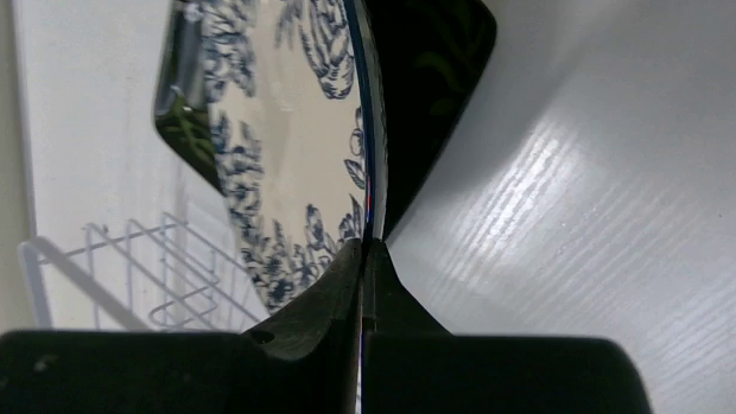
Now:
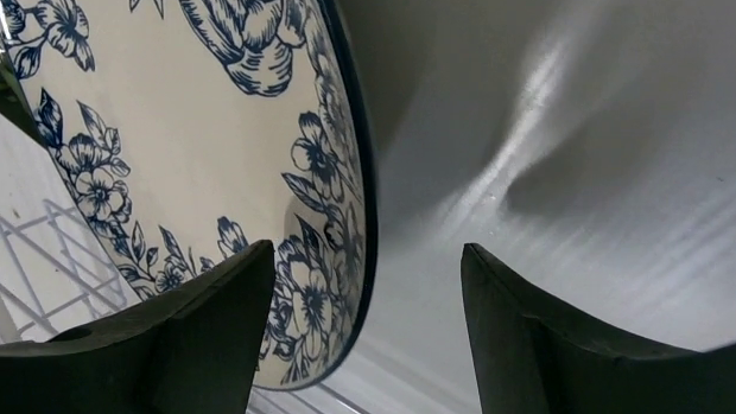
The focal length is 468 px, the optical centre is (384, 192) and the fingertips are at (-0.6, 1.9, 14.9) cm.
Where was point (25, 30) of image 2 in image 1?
[220, 69]
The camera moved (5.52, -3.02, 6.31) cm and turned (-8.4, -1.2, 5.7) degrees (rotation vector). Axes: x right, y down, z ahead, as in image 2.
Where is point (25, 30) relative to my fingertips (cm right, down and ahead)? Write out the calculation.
Same point in image 1: (220, 69)
Lens distortion: small
With the camera's turn undone = (220, 69) rotated by (8.4, 1.2, -5.7) degrees = (208, 11)
Parallax in x = 208 − 25 = 183 px
Pixels from centre = 208 − 384 = -176 px
Depth = (focal length × move right − pixels from centre × move ahead) ÷ parallax = (468 × 5.52 − (-176) × 6.31) ÷ 183 = (2583.36 − (-1110.56)) ÷ 183 = 3693.92 ÷ 183 = 20.2 cm
Right of the camera ≈ -15.7 cm
Down from the camera ≈ -7.1 cm
Offset = (right, down, depth) − fingertips = (-15.7, -7.1, 20.2) − (-0.6, 1.9, 14.9) = (-15.1, -9.0, 5.3) cm
If I closed now, would that point be between the fingertips? no
